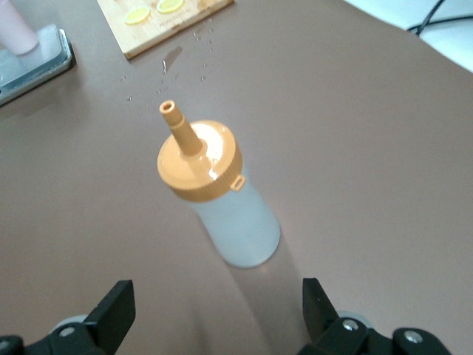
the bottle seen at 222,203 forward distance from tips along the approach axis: 2.9 cm
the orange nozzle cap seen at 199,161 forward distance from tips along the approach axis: 1.6 cm
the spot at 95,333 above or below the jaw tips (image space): Below
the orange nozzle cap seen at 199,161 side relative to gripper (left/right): Left
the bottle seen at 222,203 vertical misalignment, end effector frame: 4.0 cm up
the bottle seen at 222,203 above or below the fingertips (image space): Above
